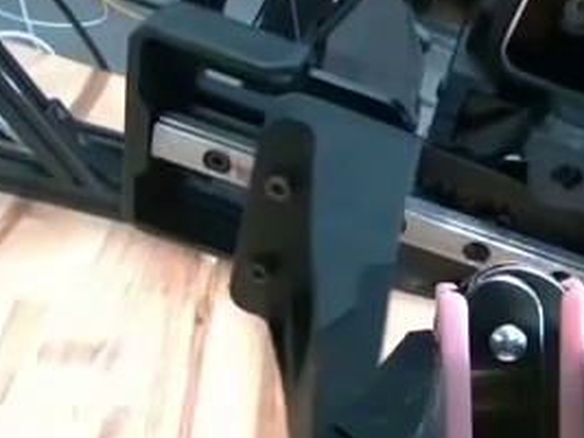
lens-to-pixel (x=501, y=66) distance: 0.143 m
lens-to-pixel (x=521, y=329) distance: 0.094 m
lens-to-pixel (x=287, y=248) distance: 0.152 m
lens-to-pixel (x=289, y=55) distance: 0.149 m
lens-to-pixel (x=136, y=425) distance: 0.382 m
